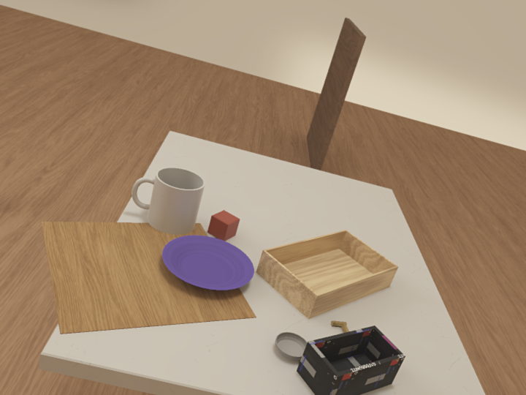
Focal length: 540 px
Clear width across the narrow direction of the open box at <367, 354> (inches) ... 2.1
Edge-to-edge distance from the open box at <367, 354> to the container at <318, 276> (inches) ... 3.5
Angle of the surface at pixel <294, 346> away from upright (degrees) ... 89
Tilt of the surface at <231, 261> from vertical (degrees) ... 64
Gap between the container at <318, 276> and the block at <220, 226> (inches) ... 3.9
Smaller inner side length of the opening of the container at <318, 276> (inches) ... 5.0
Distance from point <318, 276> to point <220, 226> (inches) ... 8.0
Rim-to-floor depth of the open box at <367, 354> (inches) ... 1.9
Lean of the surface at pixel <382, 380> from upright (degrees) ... 0
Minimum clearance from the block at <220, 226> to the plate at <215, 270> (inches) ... 1.1
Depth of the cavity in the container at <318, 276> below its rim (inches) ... 1.7
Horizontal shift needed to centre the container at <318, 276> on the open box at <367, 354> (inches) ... 9.7
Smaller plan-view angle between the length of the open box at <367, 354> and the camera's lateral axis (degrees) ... 32
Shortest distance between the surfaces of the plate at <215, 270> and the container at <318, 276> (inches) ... 0.5
